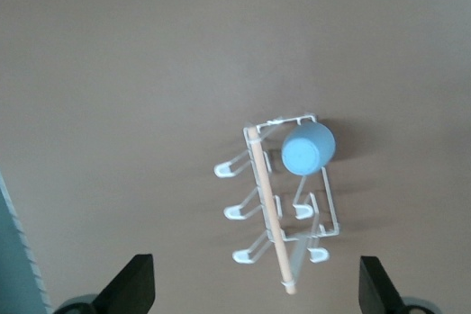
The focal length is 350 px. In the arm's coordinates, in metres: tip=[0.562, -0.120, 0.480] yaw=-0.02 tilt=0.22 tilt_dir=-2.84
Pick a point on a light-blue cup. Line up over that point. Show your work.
Light-blue cup: pixel (308, 148)
Spot straight below the gripper: (319, 154)
Offset right in the picture ≈ -0.015 m
Offset up in the picture ≈ 0.009 m
Picture right, in the arm's axes = (cos(yaw), sin(yaw)) = (cos(-0.02), sin(-0.02)) = (1.000, -0.020)
Picture up, in the arm's axes = (-sin(yaw), cos(yaw)) = (0.020, 1.000)
Move = offset right × picture right + offset up × picture up = -0.015 × (1.000, -0.020) + 0.009 × (0.020, 1.000) = (-0.015, 0.009) m
Goal = tip + move = (0.562, -0.120) + (-0.015, 0.009) = (0.547, -0.111) m
Distance to move = √((-0.015)² + 0.009²) = 0.017 m
Lined up before moving (within 0.02 m)? 0.017 < 0.02, so yes
